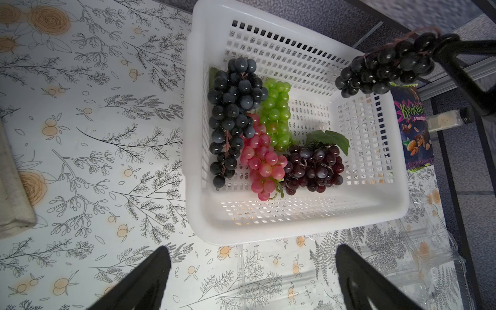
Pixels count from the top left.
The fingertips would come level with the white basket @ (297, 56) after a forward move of 0.260 meters.
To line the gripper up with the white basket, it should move 0.077 meters to the right and 0.093 meters up.
